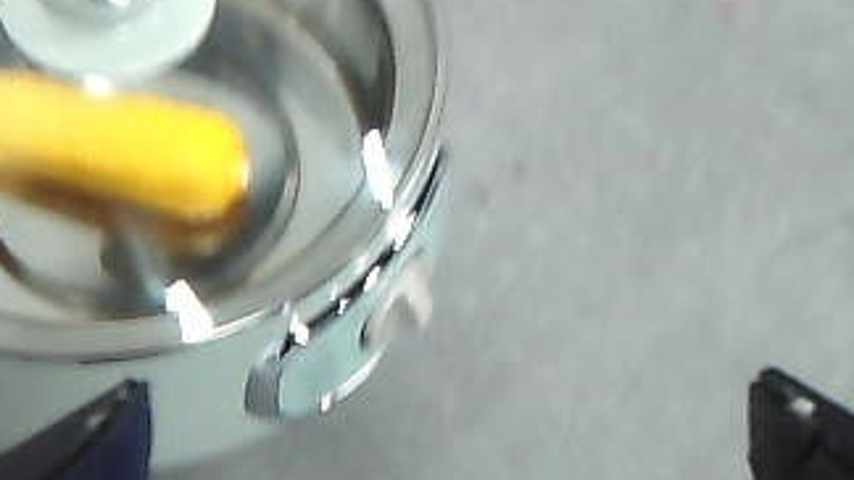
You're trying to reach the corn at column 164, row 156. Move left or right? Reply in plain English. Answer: That's left.
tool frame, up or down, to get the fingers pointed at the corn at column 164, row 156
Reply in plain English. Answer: Go down.
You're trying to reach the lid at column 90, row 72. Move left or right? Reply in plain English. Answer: That's left.
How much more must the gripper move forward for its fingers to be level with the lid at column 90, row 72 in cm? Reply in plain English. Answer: I'd say 26.4cm.
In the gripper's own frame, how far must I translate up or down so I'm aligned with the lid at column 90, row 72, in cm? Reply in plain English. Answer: It's 3.5cm down in the gripper's frame.
